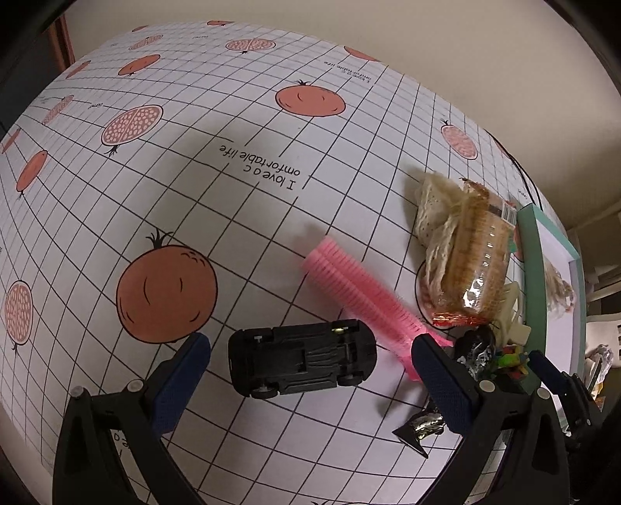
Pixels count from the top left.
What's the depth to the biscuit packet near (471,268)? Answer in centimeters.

12.4cm

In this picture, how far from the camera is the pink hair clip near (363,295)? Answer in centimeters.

12.3cm

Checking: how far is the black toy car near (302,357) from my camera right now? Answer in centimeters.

10.5cm

